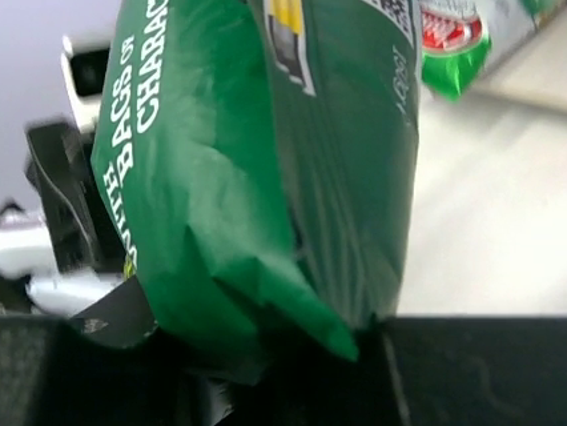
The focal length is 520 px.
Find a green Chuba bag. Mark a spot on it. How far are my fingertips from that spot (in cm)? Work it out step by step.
Where the fingertips would meet: at (231, 228), depth ~ 14.9 cm
Green Chuba bag: at (254, 155), depth ~ 6.9 cm
Forward = object depth - fingertip depth = 6.9 - 14.9 = -8.0 cm
Right of the fingertips ~ 0.4 cm
Down from the fingertips ~ -2.0 cm
Distance = sqrt(forward**2 + right**2 + down**2) = sqrt((-8.0)**2 + 0.4**2 + (-2.0)**2) = 8.3 cm
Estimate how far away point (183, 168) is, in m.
0.073
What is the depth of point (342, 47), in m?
0.086
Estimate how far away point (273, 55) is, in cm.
7.8
